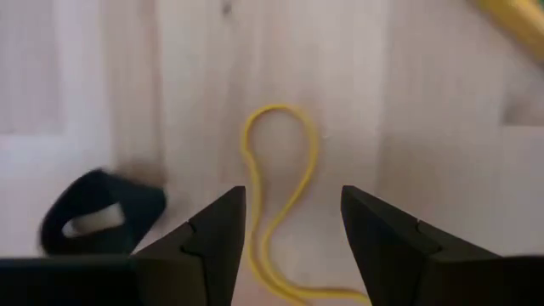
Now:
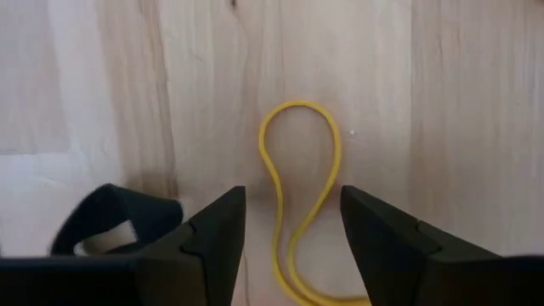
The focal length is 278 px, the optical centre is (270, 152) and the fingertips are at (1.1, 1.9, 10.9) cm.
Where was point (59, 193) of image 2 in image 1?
[52, 174]
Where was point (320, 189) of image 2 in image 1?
[296, 183]
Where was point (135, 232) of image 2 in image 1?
[124, 216]
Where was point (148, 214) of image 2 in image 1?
[136, 200]
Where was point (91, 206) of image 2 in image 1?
[82, 188]
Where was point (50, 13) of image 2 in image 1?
[55, 11]
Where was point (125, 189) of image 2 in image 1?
[114, 177]
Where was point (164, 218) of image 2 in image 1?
[150, 203]
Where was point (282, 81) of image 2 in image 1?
[266, 85]
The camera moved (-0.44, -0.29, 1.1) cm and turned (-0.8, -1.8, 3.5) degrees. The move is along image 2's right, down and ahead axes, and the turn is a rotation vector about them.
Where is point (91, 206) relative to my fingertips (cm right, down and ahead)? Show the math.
In image 1: (82, 188)
Lens distortion: small, but the parallax is too slight for a reliable depth
Depth by eye ≈ 10.8 cm
Right of the camera = (x - centre x) · depth / focal length = (91 - 270) · 10.8 / 278 = -7.0 cm
Down from the camera = (y - centre y) · depth / focal length = (206 - 152) · 10.8 / 278 = 2.1 cm
From the fingertips = (right, down, depth) - fingertips = (-7.0, 2.1, 10.8) - (1.1, 1.9, 10.9) = (-8.1, 0.2, -0.1) cm
Would the fingertips close on that exact spot? no
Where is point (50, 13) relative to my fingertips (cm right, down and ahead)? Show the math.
In image 1: (55, 11)
Lens distortion: small
Corrected for the turn = (55, 11) rotated by (0.8, 1.8, -3.5) degrees = (59, 22)
Parallax in x = 59 - 50 = 9 px, too small to triangulate
Depth by eye ≈ 11.1 cm
Right of the camera = (x - centre x) · depth / focal length = (50 - 270) · 11.1 / 278 = -8.8 cm
Down from the camera = (y - centre y) · depth / focal length = (13 - 152) · 11.1 / 278 = -5.5 cm
From the fingertips = (right, down, depth) - fingertips = (-8.8, -5.5, 11.1) - (1.1, 1.9, 10.9) = (-9.9, -7.4, 0.2) cm
Would the fingertips close on that exact spot? no
